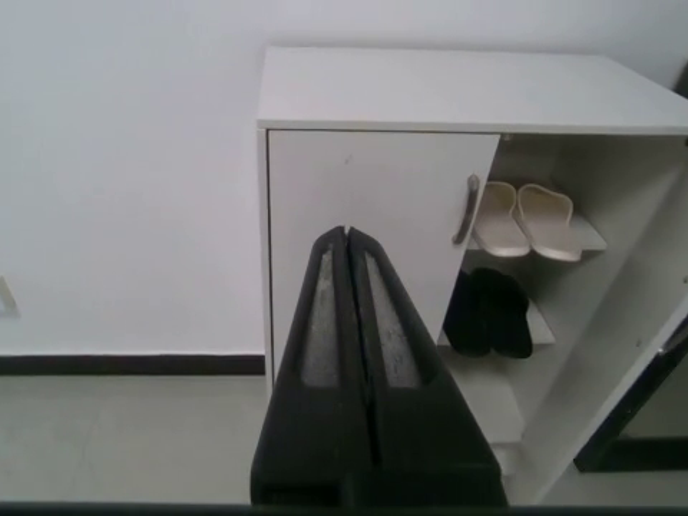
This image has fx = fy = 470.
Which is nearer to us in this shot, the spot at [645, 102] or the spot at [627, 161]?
spot at [645, 102]

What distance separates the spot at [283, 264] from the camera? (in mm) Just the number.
534

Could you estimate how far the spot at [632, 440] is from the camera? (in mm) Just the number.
911

